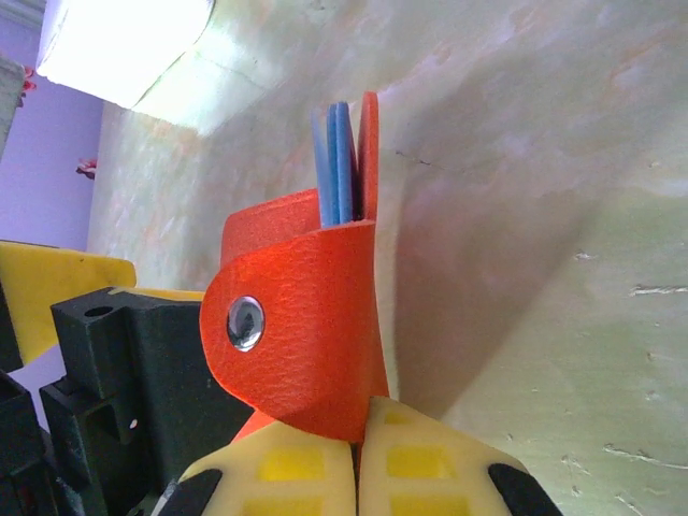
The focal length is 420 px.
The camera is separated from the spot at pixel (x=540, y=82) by 12.4 centimeters.
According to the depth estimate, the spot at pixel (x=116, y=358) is 10.1 centimeters from the camera.
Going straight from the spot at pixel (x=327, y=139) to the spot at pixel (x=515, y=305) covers 7.1 centimeters.
